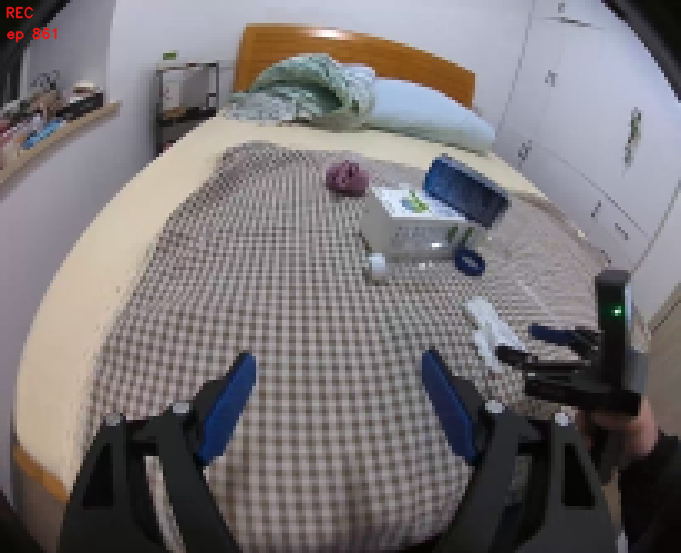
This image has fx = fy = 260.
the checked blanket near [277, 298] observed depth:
27.8 cm
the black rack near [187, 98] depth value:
115.8 cm
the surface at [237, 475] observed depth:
15.0 cm
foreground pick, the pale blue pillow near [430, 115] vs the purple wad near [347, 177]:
the purple wad
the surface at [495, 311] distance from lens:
31.3 cm
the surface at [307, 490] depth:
15.3 cm
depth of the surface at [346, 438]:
18.8 cm
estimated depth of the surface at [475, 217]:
34.6 cm
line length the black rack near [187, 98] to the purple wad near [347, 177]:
158.4 cm
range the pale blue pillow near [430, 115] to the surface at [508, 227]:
95.5 cm
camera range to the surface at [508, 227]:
45.5 cm
